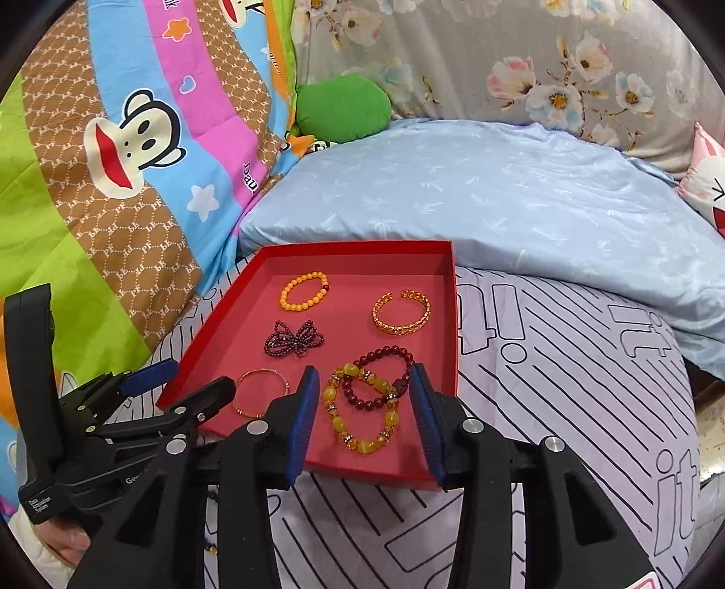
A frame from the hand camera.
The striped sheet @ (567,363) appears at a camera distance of 0.202 m.
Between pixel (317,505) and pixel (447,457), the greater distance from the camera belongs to pixel (317,505).
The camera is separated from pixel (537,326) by 0.238 m.
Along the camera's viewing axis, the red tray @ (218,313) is 0.268 m out.
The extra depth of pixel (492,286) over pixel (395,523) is 0.142 m.
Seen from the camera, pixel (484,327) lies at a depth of 0.251 m.
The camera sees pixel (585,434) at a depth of 0.152 m.
